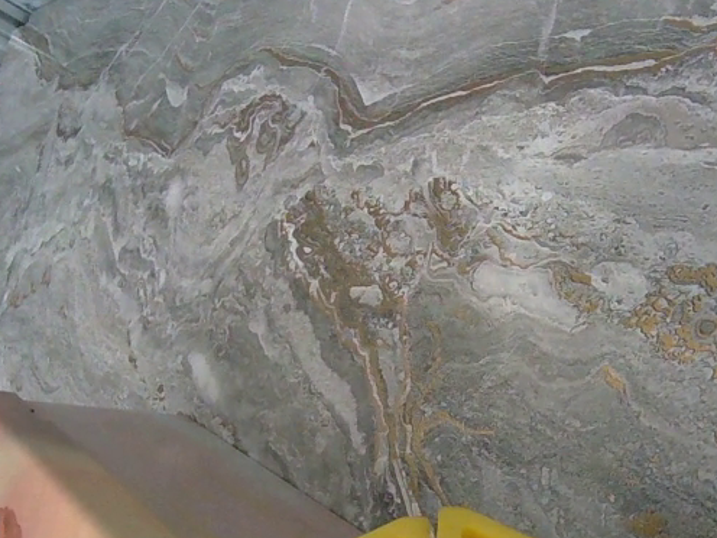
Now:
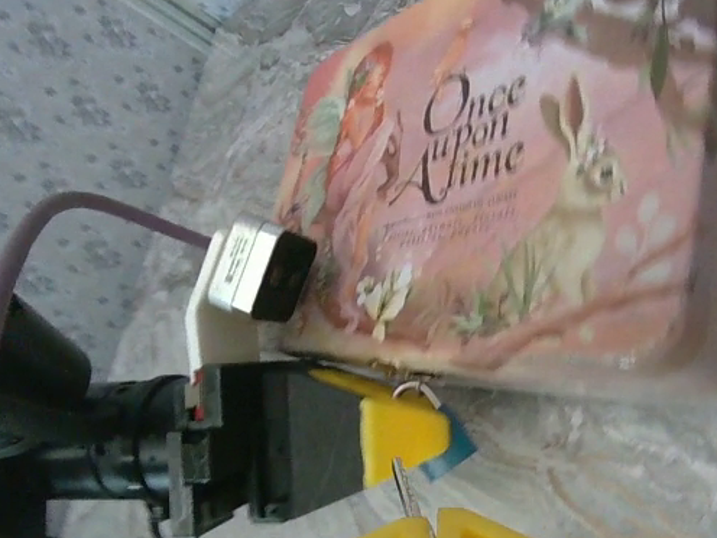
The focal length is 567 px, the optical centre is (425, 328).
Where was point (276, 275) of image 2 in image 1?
out of view
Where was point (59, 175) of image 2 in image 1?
out of view
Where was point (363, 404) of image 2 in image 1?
out of view
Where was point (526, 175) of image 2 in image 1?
out of view
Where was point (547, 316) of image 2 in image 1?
out of view
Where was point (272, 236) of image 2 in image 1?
out of view
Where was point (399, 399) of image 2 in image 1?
out of view
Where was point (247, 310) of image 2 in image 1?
out of view
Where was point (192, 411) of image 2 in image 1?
out of view
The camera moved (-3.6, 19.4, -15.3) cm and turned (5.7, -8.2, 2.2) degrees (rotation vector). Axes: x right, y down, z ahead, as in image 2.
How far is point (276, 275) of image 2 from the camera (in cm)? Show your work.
In image 1: out of view, so can't triangulate
Estimated depth ~ 24.3 cm
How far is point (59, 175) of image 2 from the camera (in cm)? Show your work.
In image 1: out of view, so can't triangulate
Estimated depth ~ 70.8 cm
